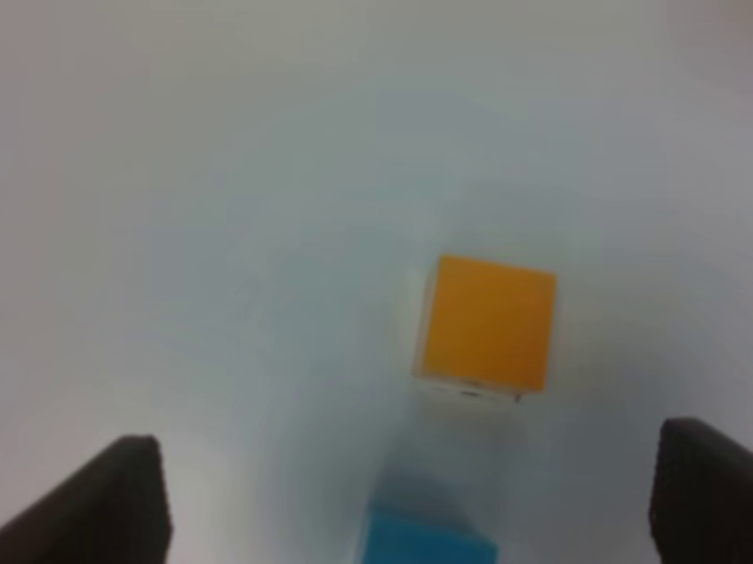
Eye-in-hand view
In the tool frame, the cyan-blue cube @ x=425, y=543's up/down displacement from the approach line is 83 millimeters down.
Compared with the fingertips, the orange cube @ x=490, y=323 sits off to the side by 34 millimeters right.
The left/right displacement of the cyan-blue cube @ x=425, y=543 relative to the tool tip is 11 millimeters right.
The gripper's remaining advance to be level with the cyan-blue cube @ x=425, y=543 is 73 millimeters.
